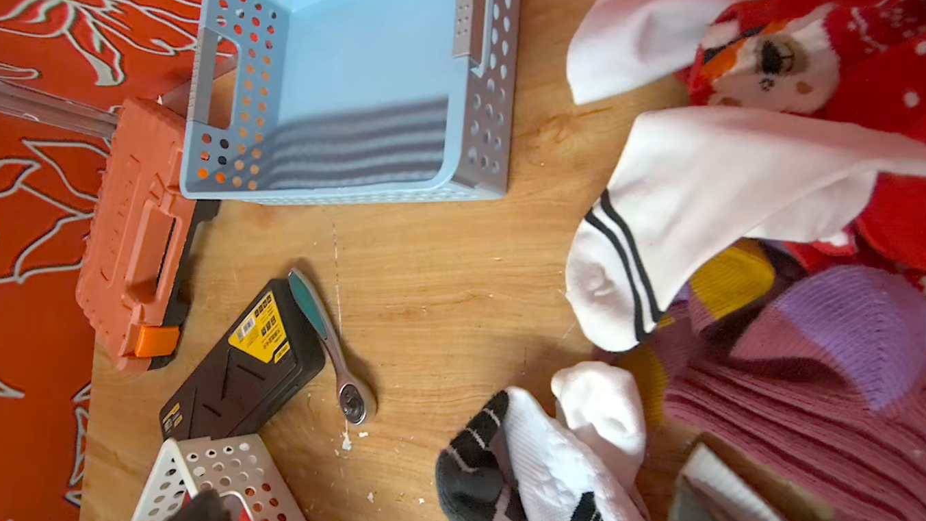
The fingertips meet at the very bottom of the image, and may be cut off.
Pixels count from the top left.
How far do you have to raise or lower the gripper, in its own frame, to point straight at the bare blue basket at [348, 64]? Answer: 4.3 centimetres up.
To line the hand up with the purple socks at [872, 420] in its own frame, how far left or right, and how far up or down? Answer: 14.4 centimetres right, 3.1 centimetres down.
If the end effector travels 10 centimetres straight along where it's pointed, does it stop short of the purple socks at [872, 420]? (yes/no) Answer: No.
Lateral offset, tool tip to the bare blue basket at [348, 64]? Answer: 9.6 centimetres left.
